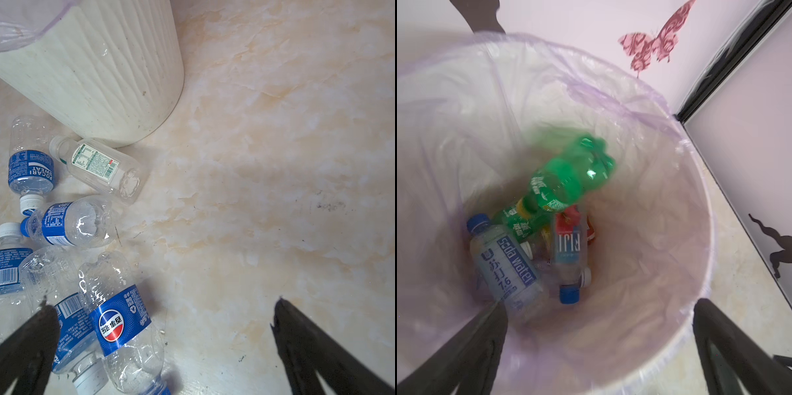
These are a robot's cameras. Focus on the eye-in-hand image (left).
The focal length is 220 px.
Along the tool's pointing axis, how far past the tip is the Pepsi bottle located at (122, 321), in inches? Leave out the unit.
3.1
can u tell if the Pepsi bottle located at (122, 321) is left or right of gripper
left
